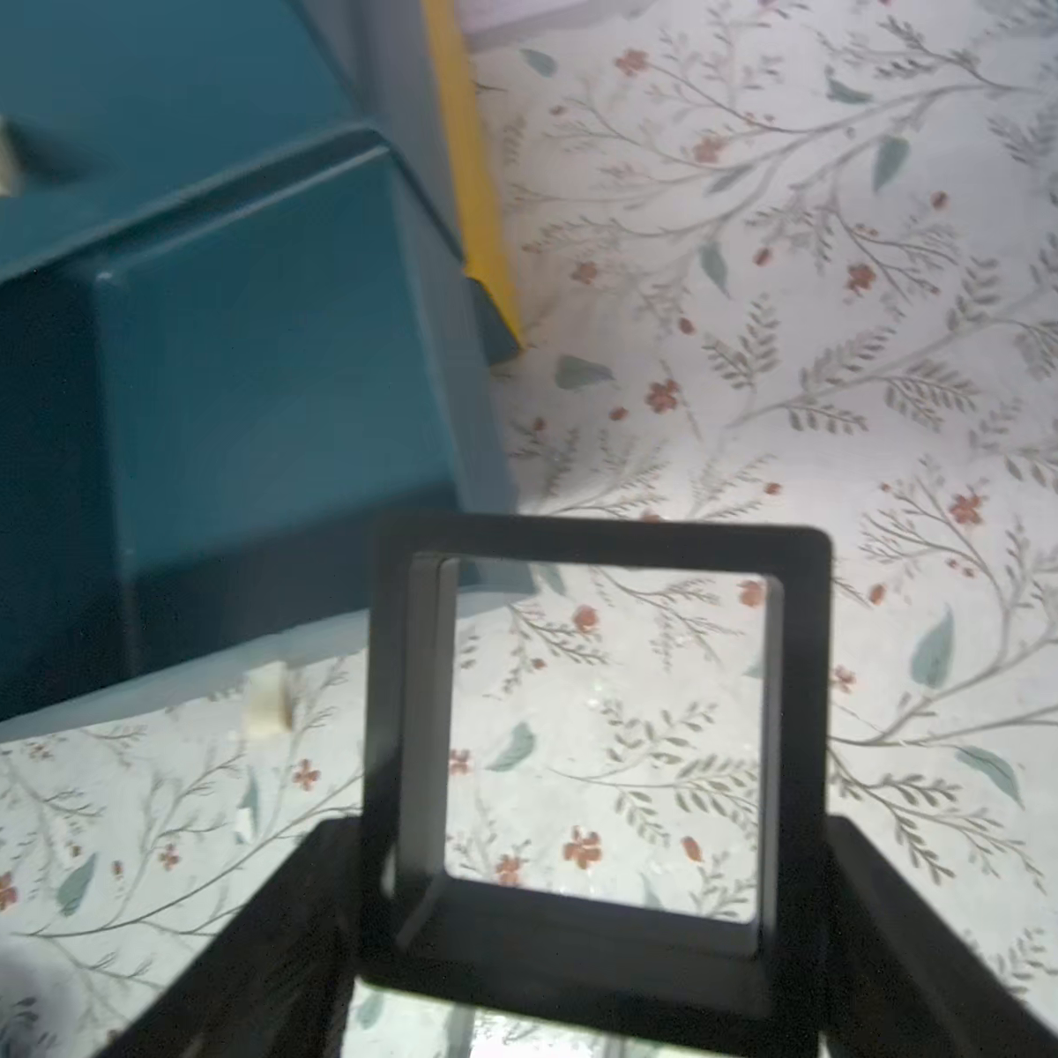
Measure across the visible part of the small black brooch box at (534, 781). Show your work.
True size ≈ 6.9 cm
Opposite edges: (363, 774), (826, 795)
Size in pixels = √((826 - 363)² + (795 - 774)²) = 463 px
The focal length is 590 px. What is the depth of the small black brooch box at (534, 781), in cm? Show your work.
Depth = focal length × true size / size in pixels = 590 × 6.9 / 463 = 8.8 cm
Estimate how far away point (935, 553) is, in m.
0.26
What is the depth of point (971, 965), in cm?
6.4
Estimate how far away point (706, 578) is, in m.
0.28
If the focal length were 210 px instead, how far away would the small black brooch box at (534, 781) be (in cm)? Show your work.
Depth = focal length × true size / size in pixels = 210 × 6.9 / 463 = 3.1 cm
